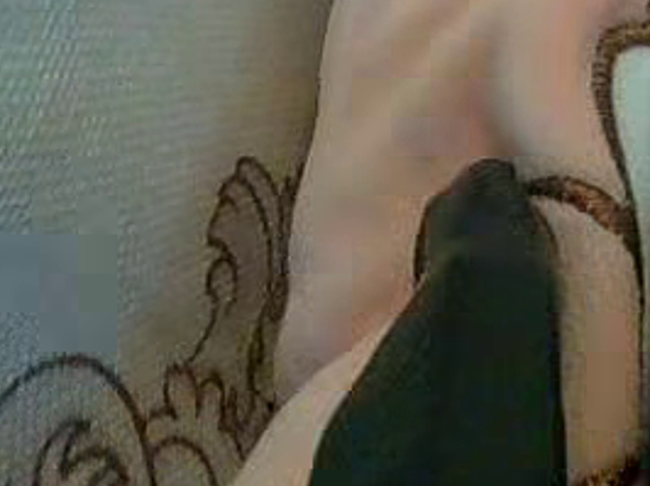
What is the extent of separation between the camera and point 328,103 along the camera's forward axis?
14.9 cm

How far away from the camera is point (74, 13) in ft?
0.448

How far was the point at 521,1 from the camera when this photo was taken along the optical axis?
0.359 ft

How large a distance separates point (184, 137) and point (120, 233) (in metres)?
0.015

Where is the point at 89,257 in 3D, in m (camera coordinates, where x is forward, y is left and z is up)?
(0.139, 0.030, -0.002)

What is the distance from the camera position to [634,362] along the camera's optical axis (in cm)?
8.1

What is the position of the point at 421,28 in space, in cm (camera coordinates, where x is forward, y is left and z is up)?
(12.6, -1.2, 2.7)

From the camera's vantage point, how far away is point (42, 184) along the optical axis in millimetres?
135

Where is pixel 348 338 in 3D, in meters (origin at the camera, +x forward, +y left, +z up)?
(0.127, -0.003, -0.012)

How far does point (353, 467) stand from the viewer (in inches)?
2.68

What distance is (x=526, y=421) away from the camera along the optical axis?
6.6 cm

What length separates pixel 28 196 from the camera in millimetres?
134

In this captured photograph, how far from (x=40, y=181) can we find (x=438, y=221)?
0.217 feet

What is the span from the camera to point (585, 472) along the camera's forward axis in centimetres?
8.0

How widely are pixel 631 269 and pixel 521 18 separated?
0.118ft

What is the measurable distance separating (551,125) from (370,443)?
0.135 ft
